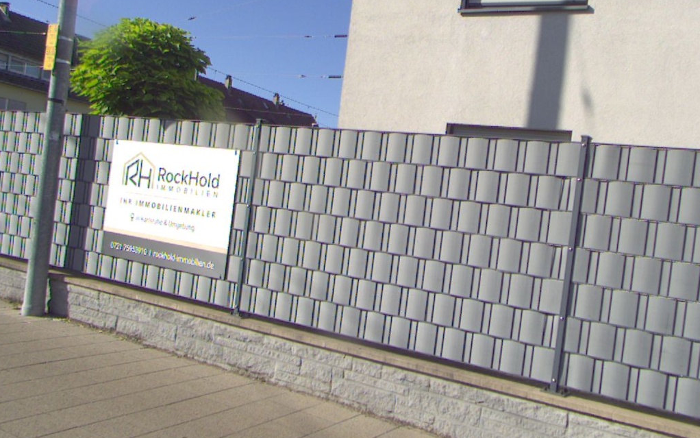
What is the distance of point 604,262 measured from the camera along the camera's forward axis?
152 inches

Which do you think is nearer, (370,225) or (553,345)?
(553,345)

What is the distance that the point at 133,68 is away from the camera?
8.59m

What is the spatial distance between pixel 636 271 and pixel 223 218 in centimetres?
316

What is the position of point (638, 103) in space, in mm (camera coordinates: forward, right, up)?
(8311, 3618, 1396)

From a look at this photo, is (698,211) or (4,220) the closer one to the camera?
(698,211)

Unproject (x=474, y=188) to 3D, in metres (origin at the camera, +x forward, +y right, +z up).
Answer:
(4.30, 0.80, 0.19)

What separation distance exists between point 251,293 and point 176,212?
41.1 inches

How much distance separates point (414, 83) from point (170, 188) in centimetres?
501

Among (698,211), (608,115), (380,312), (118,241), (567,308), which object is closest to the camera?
(698,211)

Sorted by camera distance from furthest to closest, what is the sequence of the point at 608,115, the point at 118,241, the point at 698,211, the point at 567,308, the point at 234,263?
the point at 608,115 > the point at 118,241 > the point at 234,263 > the point at 567,308 > the point at 698,211

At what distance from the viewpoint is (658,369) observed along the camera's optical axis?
12.0 feet

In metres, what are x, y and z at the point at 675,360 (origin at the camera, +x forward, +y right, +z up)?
(3.62, 1.80, -0.75)

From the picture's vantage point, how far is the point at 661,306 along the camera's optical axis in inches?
144

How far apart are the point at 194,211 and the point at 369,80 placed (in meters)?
5.23

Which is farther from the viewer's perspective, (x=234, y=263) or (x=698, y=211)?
(x=234, y=263)

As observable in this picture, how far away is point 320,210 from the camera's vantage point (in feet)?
16.2

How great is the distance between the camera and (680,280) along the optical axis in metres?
3.60

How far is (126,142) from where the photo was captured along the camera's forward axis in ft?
19.9

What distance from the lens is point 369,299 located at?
4662 millimetres

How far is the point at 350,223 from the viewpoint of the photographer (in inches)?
188

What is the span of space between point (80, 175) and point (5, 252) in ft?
4.30

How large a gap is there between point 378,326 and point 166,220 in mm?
2227
